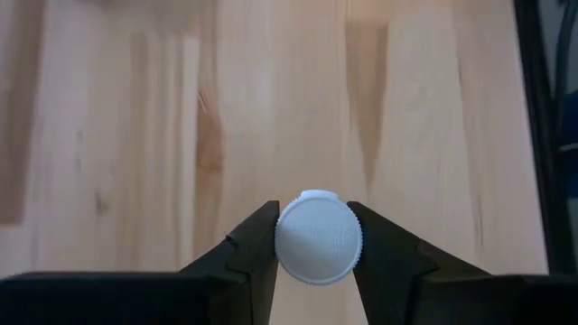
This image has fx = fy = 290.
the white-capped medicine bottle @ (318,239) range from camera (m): 0.085
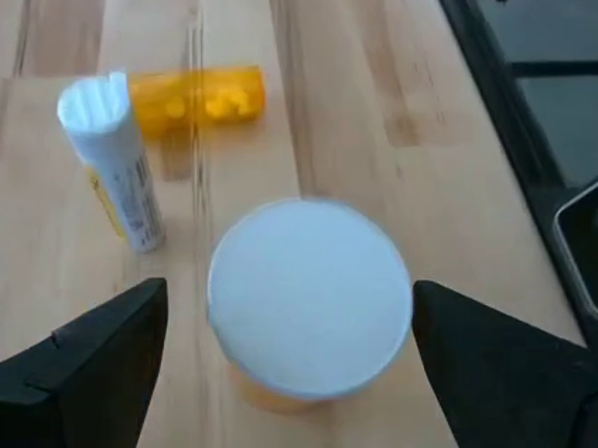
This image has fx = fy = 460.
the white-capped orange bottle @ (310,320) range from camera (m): 0.096
